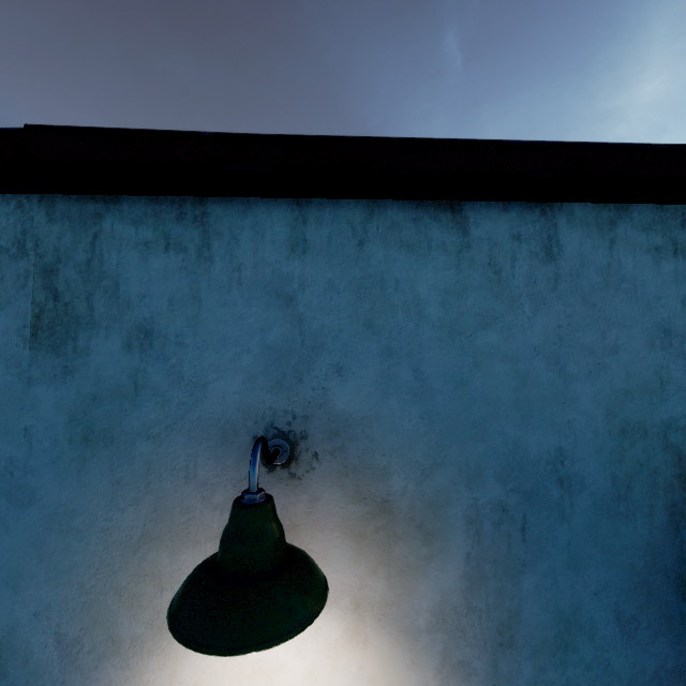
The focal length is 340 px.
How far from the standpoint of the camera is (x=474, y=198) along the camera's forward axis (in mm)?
1673

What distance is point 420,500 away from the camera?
5.20ft

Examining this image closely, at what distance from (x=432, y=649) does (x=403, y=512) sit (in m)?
0.61

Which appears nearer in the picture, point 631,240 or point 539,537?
point 539,537

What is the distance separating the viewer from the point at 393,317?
1639 mm

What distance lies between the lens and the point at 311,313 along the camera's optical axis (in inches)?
63.9

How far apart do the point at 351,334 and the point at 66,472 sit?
1409mm

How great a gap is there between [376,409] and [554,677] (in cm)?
145

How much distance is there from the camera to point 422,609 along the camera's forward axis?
1.55 meters

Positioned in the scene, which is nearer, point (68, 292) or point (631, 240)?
point (68, 292)

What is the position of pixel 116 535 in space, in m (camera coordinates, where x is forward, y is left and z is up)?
(1.52, 1.00, -0.85)

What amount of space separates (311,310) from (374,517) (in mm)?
998

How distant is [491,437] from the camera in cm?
162

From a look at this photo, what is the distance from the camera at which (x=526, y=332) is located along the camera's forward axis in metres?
1.66

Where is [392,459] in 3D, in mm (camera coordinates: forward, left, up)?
(1593, -231, -540)

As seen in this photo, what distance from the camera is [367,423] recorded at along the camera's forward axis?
160cm

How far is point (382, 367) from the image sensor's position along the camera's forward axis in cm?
162

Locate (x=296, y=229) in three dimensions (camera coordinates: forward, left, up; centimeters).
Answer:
(165, 22, 54)

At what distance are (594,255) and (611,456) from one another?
98 cm

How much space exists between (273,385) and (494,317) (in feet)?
3.62
